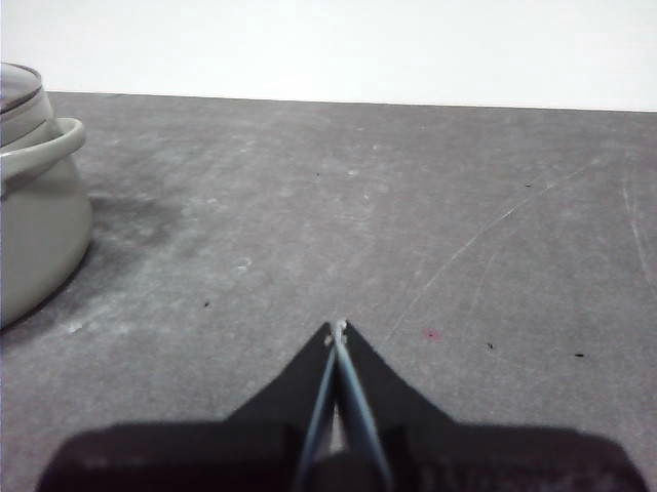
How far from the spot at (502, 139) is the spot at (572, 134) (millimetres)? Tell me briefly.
Roughly 96 mm.

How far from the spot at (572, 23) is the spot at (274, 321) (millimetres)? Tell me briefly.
Roughly 614 mm.

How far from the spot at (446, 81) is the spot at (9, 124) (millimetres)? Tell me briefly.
Roughly 604 mm.

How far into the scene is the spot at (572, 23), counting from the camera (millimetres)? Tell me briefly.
I'd estimate 647 mm.

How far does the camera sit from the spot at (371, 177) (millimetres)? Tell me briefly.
That's 516 mm.

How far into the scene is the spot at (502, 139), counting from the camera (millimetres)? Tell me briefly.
Looks like 604 mm.

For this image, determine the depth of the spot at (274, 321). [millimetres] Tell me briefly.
Close to 319 mm.

